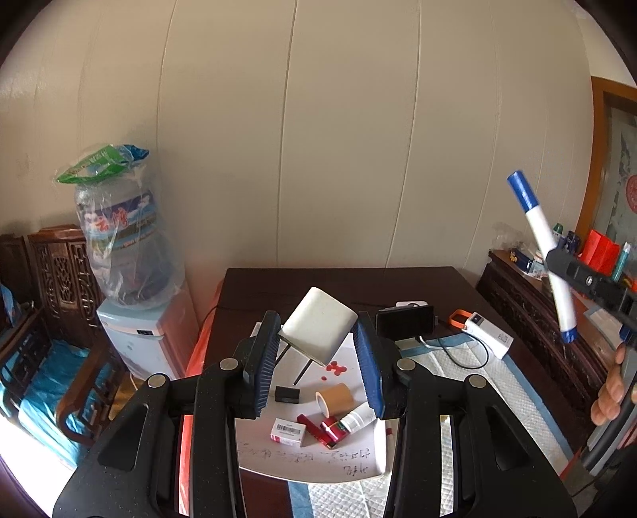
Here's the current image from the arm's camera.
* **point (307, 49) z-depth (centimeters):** 47.9
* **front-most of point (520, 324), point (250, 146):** point (250, 146)
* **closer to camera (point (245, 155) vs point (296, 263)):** point (245, 155)
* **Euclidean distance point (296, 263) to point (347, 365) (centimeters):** 42.0
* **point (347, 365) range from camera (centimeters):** 46.5
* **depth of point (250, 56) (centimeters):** 48.4
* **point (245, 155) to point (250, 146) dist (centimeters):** 3.0
